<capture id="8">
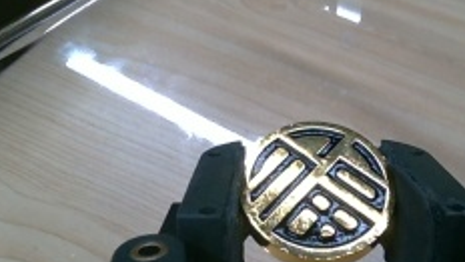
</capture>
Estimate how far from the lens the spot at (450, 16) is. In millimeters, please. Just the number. 247
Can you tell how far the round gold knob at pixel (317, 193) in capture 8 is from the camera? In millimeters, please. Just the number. 87
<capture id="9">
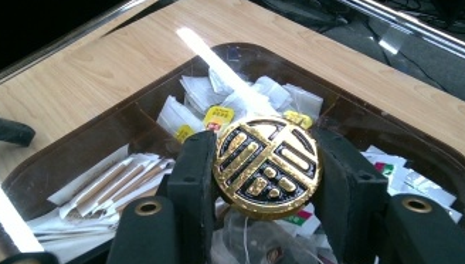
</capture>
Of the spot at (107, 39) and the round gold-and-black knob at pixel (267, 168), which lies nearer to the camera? round gold-and-black knob at pixel (267, 168)
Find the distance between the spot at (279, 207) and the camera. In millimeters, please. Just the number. 83
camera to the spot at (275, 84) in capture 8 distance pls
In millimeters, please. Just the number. 224
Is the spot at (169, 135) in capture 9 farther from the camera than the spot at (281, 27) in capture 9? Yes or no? no
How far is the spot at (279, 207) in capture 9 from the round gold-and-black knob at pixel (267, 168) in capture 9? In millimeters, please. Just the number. 12
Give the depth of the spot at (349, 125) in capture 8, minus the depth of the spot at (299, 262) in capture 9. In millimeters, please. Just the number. 28
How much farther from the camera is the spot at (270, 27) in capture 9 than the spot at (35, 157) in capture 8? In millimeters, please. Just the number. 226
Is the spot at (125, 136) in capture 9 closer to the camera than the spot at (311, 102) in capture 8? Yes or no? no
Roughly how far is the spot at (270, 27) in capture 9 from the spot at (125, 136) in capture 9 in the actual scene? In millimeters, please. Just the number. 267
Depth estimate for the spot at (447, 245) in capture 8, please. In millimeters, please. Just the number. 68
